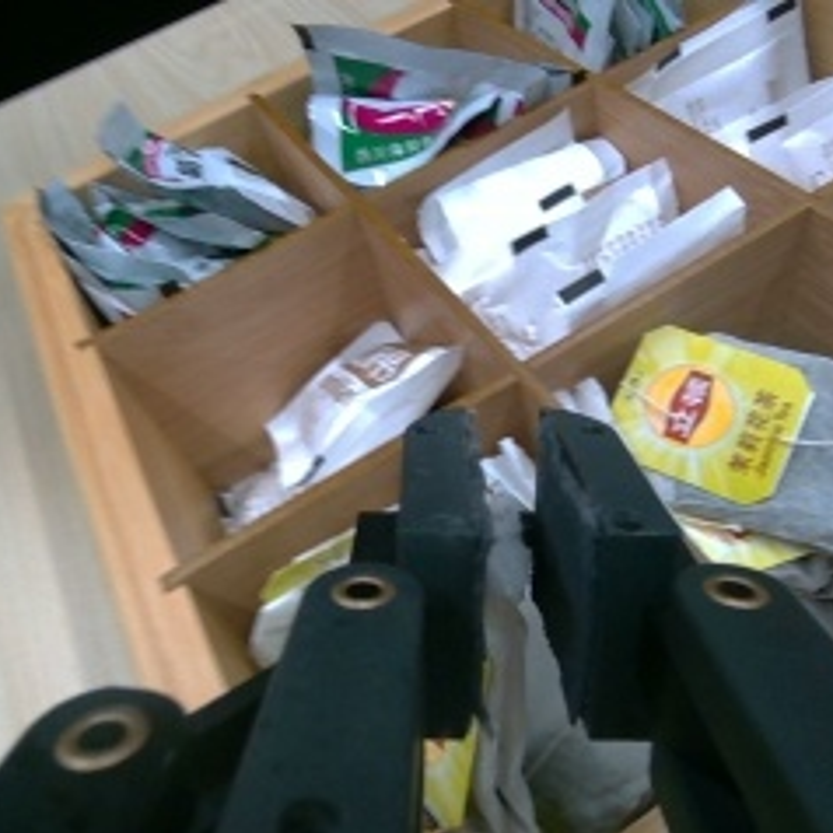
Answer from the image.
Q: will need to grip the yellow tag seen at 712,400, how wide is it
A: 1.2 inches.
